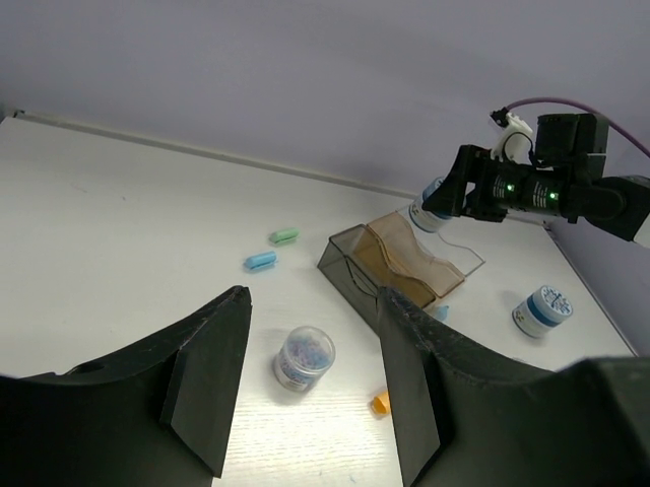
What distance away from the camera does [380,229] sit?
0.638 m

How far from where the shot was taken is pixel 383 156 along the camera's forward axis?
2.681 feet

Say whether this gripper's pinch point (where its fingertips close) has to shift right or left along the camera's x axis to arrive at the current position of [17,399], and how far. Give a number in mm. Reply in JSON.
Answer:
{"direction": "left", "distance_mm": 29}

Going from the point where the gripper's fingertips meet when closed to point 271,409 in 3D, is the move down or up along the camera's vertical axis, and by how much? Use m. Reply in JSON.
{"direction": "down", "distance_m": 0.160}

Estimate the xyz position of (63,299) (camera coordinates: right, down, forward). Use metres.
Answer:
(-0.290, 0.055, 0.432)

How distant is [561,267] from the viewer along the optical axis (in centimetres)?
88.4

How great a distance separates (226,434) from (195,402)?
0.035 m

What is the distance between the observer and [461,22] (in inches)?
25.05

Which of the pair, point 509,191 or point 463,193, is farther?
point 463,193

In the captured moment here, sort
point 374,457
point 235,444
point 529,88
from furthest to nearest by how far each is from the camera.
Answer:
point 529,88, point 374,457, point 235,444

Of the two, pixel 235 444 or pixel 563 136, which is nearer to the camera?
pixel 235 444

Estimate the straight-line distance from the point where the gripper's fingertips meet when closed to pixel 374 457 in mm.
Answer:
369

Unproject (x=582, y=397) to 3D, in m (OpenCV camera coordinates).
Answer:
(0.023, 0.013, 0.035)

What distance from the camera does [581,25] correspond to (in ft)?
2.187

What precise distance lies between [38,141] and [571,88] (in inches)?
36.31

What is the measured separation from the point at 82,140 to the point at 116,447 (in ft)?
2.220

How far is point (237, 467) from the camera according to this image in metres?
0.386

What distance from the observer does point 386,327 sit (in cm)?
12.7

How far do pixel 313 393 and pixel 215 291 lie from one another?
177 mm

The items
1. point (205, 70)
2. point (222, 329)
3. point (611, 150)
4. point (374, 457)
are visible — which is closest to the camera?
point (222, 329)

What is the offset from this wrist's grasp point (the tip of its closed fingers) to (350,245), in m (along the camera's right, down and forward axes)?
(0.042, -0.023, 0.480)

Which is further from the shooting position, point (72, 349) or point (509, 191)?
point (509, 191)

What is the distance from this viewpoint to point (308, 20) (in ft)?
1.974

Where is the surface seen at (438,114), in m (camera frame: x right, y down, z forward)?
(0.212, -0.260, 0.760)

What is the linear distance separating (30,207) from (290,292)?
13.66 inches

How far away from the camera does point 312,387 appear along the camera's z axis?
0.472 m

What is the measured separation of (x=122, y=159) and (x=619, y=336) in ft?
3.176
